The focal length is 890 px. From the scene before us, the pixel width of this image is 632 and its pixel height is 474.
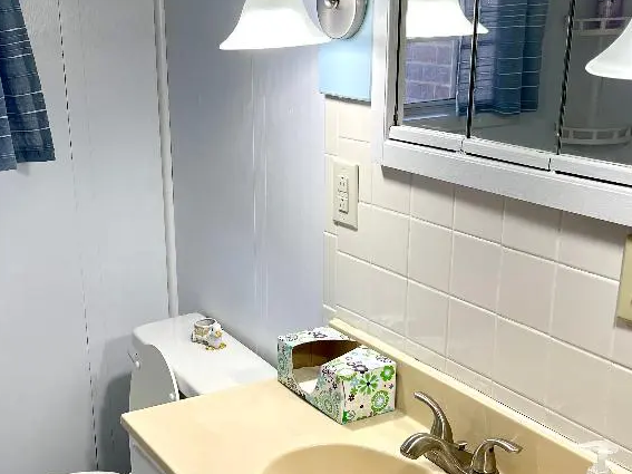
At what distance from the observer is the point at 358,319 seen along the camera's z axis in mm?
1789

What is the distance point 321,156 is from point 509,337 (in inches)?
23.5

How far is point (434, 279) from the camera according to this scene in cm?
158

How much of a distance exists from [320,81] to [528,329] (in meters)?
0.66

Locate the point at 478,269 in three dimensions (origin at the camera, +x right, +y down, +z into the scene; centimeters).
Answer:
(26, 5, 148)

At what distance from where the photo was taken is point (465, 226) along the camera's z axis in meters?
1.50

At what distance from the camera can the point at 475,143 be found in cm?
145

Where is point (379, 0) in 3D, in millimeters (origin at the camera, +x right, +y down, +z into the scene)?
(106, -407, 1597)

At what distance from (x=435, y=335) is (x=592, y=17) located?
601 mm

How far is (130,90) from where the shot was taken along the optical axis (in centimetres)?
245

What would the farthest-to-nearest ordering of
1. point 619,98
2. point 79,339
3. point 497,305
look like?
point 79,339 → point 497,305 → point 619,98

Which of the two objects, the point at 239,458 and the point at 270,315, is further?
the point at 270,315

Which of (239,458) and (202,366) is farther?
(202,366)

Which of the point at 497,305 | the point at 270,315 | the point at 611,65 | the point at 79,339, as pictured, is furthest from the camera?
the point at 79,339

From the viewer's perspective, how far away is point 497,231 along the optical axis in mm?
1435

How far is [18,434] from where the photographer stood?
247 centimetres

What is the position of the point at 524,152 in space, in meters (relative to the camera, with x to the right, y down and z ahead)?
(0.30, -0.12, 1.36)

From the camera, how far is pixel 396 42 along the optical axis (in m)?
1.59

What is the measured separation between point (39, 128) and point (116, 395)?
33.5 inches

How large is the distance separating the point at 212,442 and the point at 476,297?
513 mm

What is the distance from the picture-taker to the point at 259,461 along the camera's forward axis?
1.47 metres

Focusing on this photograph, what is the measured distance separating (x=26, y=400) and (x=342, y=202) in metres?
1.25
